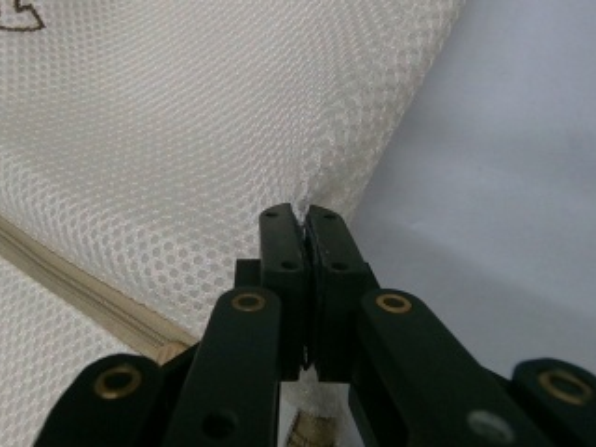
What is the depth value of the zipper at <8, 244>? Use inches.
6.9 in
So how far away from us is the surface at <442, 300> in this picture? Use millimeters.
150 mm
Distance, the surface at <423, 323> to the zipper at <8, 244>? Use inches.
7.4 in
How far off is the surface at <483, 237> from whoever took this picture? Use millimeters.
154 mm
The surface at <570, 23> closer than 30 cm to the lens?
Yes
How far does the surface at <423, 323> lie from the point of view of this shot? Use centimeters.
6.9 cm
